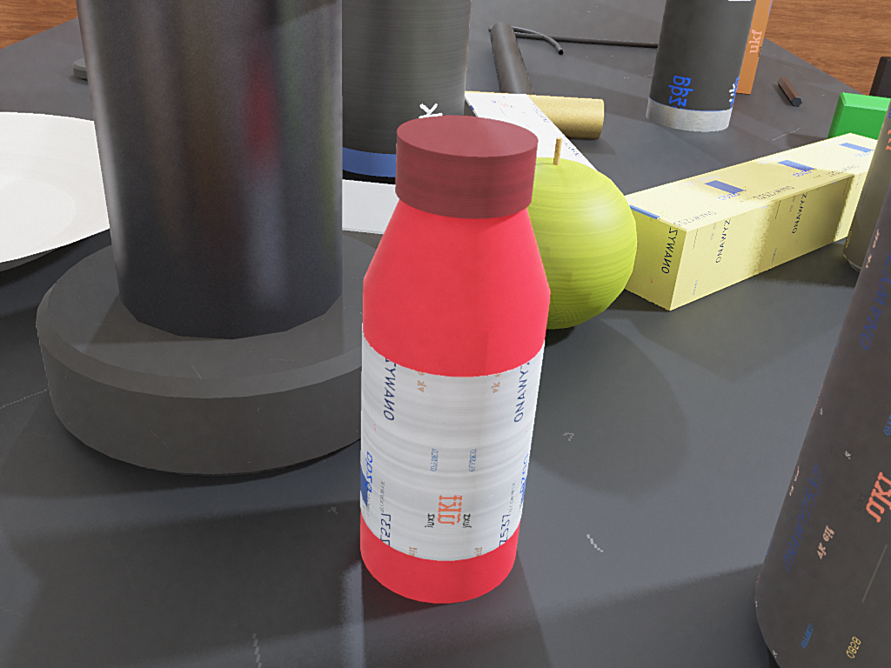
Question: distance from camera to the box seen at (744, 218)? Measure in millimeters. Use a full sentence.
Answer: The estimated depth of the box seen at (744, 218) from the camera is 374 mm.

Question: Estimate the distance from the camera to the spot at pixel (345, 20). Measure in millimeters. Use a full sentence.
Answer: The z-distance from the camera to the spot at pixel (345, 20) is 446 mm.

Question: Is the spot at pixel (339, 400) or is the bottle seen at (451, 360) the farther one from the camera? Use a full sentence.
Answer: In this photo, of the spot at pixel (339, 400) and the bottle seen at (451, 360), the more distant one is the spot at pixel (339, 400).

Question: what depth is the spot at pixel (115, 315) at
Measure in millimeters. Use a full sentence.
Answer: The camera is separated from the spot at pixel (115, 315) by 265 mm.

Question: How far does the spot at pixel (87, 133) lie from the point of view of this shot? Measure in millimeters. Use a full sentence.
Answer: The z-distance from the camera to the spot at pixel (87, 133) is 471 mm.

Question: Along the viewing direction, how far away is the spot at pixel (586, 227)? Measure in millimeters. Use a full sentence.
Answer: Along the camera's viewing axis, the spot at pixel (586, 227) is 306 mm out.

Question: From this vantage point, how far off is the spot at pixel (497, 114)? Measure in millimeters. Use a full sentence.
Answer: The range from the camera to the spot at pixel (497, 114) is 498 mm.

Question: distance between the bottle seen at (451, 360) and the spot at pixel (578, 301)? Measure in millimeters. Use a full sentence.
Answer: Measured in 3D, the distance from the bottle seen at (451, 360) to the spot at pixel (578, 301) is 146 mm.

